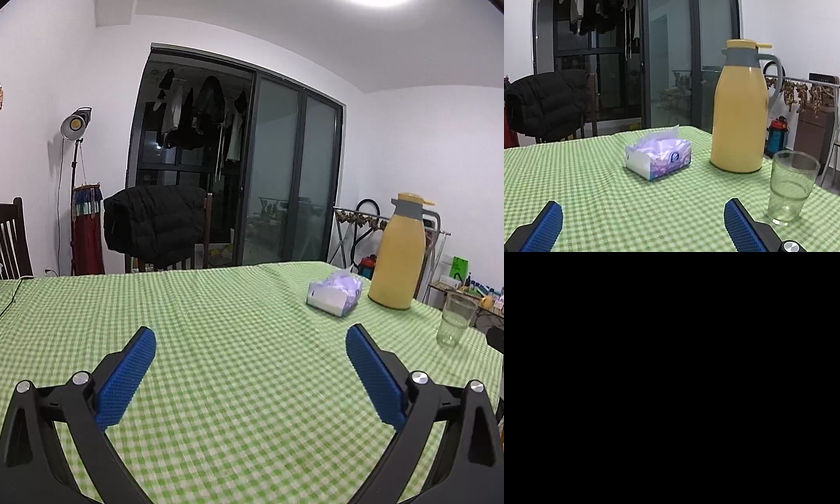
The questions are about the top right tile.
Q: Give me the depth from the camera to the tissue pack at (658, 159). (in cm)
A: 46.5 cm
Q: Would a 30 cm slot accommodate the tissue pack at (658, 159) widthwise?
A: yes
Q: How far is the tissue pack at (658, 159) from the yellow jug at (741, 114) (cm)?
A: 20.5 cm
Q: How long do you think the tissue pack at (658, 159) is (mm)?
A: 160 mm
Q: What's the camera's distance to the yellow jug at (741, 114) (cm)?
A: 45.8 cm
